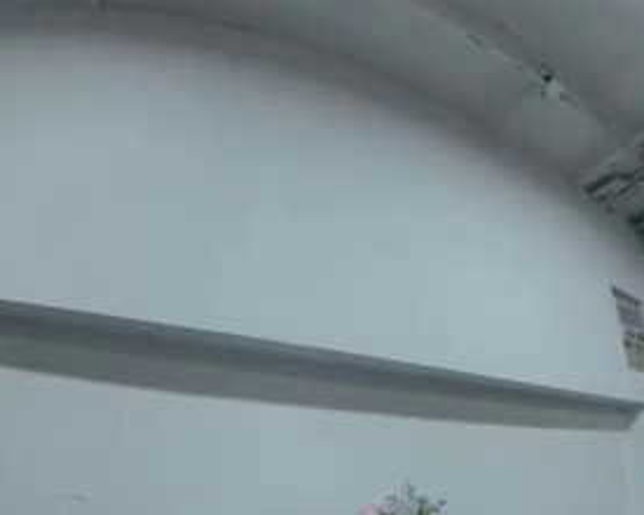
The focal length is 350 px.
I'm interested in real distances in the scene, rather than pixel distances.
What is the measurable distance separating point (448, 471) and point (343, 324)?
709 mm

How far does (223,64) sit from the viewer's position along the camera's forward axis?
1713 millimetres

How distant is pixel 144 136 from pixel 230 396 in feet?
3.320

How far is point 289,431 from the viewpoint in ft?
3.442

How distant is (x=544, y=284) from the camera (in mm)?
1590

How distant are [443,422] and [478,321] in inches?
17.15

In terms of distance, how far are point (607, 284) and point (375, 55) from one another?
6.426 feet

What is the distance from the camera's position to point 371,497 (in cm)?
98.7

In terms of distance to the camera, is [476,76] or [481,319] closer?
[481,319]

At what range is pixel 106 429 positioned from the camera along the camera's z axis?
914 mm

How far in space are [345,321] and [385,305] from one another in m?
0.172

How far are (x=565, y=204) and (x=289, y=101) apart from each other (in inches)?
71.76

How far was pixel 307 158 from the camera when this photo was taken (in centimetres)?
150.5

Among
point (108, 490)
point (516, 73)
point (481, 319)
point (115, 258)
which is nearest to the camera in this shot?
point (108, 490)

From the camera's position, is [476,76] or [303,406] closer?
[303,406]

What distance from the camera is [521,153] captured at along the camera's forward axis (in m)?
2.214

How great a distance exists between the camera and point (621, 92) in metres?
1.850

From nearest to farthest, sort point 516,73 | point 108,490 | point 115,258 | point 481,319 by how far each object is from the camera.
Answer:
1. point 108,490
2. point 115,258
3. point 481,319
4. point 516,73

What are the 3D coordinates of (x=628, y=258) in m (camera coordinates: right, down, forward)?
(2.282, -0.144, 2.150)

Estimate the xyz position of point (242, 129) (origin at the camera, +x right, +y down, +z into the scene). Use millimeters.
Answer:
(-323, -523, 1491)

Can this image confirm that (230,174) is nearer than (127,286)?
No

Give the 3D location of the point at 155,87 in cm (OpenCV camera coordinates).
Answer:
(-70.6, -74.8, 150.9)

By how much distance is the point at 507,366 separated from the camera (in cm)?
124.3
